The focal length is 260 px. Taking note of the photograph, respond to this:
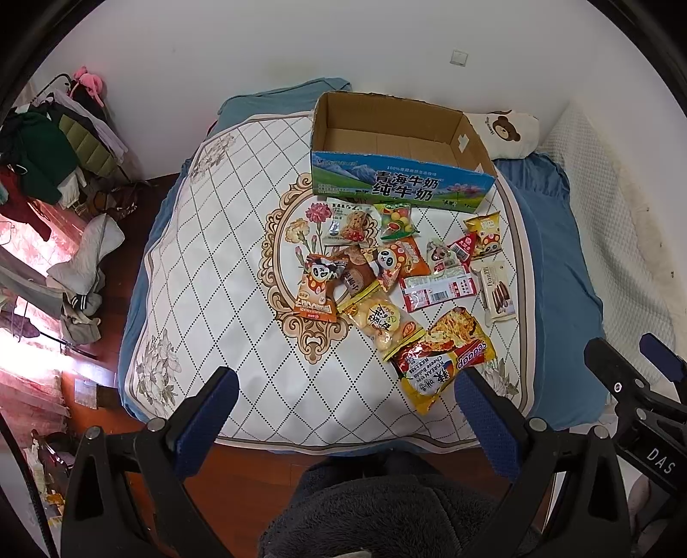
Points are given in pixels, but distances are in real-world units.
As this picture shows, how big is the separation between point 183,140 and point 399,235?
1.610 m

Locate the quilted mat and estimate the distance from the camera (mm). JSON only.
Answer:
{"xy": [223, 241], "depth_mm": 406}

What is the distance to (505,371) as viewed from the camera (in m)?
0.391

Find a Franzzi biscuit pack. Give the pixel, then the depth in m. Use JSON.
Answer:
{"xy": [496, 290], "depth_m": 0.419}

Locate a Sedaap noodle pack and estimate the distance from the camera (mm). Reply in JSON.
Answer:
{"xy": [438, 361], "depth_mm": 380}

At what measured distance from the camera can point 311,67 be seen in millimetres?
875

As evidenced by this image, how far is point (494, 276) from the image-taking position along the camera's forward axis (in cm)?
42.6

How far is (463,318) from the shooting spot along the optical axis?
1.321 ft

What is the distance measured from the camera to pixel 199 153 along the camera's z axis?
517 millimetres

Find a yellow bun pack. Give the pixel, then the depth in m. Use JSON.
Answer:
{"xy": [380, 322], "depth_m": 0.396}

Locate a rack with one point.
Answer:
(65, 77)

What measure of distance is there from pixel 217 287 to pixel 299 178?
246 millimetres

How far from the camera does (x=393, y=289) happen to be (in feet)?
1.403

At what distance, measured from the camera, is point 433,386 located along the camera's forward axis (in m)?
0.372

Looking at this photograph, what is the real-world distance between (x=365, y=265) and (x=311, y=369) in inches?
7.44

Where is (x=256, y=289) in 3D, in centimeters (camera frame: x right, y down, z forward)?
(-14.3, 0.3, 40.6)

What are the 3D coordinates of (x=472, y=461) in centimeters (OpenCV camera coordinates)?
(60.2, 82.2, 95.2)

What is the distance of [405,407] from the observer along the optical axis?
37.9 cm

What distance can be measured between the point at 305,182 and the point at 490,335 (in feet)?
1.427

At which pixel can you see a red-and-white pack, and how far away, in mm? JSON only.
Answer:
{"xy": [438, 292], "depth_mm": 427}
